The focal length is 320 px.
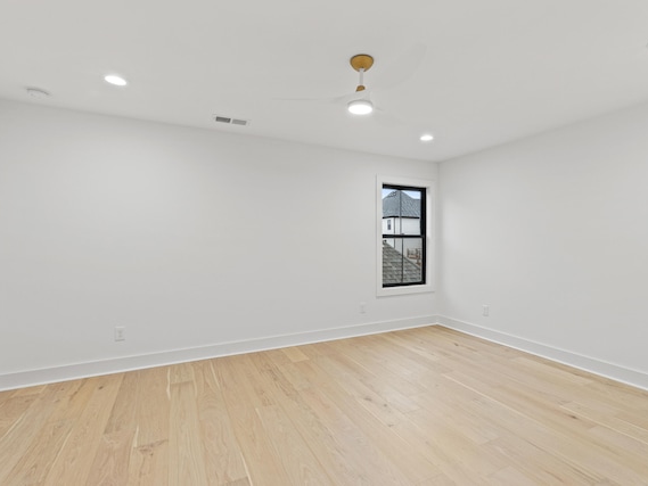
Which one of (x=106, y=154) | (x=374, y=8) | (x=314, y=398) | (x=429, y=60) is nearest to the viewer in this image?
(x=374, y=8)

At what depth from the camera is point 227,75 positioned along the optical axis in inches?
90.2

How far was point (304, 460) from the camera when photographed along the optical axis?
70.5 inches

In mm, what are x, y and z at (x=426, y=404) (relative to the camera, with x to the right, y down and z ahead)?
(779, 1223, 2366)

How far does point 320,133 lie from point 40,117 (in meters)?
2.51

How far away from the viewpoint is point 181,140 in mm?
3312

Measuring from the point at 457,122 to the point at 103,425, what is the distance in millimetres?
3828

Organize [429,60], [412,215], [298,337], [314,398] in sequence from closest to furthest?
[429,60]
[314,398]
[298,337]
[412,215]

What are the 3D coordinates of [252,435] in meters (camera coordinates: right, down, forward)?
(-0.45, 1.23, 2.04)

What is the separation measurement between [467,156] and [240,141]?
2987mm

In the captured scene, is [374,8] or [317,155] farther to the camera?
[317,155]

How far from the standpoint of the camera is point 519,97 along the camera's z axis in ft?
8.32

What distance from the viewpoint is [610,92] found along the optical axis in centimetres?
242

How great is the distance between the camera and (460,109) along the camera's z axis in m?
2.80

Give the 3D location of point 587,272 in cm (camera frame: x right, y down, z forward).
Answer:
(255, 29, 297)

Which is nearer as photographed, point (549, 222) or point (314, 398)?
point (314, 398)

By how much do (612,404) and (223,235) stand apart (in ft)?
12.1

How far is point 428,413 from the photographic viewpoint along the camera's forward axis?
2.24 metres

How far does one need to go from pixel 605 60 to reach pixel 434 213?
2830 mm

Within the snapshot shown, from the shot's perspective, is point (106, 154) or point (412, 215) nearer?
point (106, 154)

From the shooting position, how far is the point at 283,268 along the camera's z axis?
374cm

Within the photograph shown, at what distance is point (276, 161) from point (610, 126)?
331cm

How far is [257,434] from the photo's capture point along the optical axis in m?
2.05
